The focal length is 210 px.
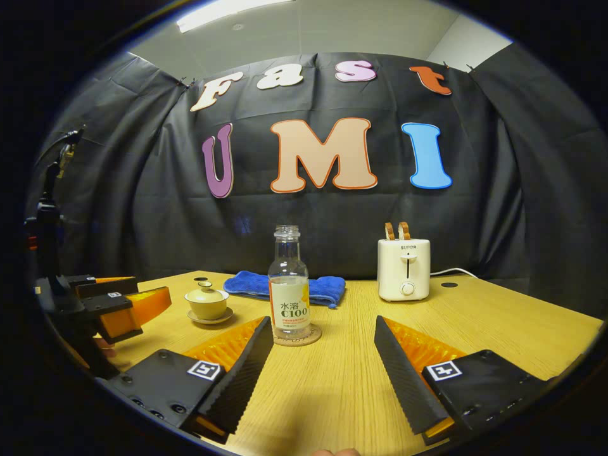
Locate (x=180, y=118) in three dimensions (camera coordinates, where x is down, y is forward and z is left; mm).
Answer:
(-685, 814, 716)

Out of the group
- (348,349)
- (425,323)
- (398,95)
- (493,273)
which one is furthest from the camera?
(398,95)

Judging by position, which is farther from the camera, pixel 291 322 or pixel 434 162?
pixel 434 162

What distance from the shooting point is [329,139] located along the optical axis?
0.647 metres

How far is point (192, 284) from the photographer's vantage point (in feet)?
1.960

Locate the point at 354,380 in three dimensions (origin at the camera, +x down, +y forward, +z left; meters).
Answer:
(0.206, 0.169, -0.052)

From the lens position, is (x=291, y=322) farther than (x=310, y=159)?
No

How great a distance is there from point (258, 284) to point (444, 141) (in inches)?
33.27

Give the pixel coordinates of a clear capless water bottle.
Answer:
(288, 288)

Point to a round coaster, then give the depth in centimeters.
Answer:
(297, 335), 28.3 centimeters

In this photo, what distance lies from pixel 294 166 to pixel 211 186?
35.9cm

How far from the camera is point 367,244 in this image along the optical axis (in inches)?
25.48

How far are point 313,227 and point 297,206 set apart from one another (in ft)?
0.320

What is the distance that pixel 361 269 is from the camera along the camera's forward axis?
66.2 cm

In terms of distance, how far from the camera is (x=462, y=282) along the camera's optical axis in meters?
0.489

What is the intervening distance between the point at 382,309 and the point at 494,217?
1.950ft

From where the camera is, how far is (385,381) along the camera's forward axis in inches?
6.15

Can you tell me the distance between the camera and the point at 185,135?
2.590 ft

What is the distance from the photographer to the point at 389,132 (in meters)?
0.608
